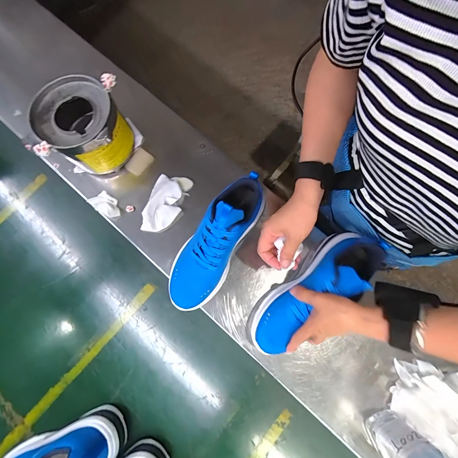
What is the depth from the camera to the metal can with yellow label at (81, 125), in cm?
47.6
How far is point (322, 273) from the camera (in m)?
0.35
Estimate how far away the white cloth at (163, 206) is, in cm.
49.8
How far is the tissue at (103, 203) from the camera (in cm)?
49.7
